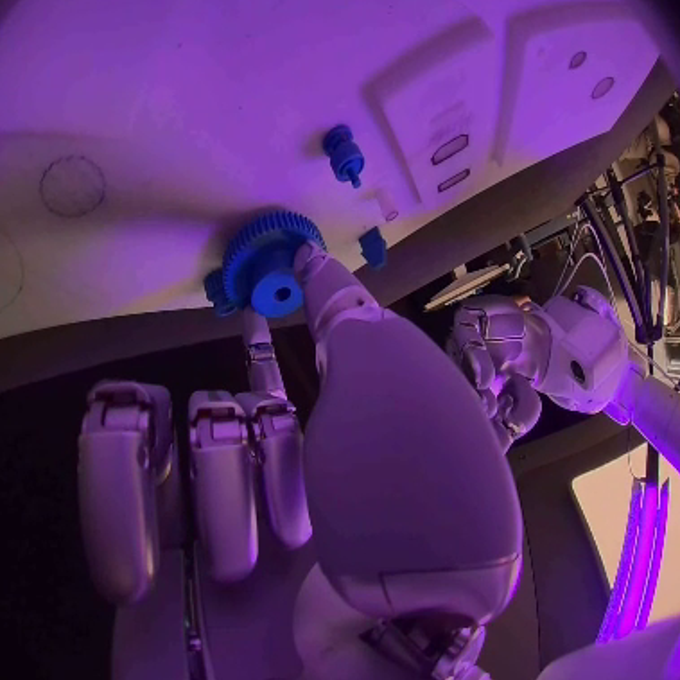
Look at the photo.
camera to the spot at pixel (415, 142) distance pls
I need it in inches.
4.0 inches.
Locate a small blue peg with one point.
(343, 155)
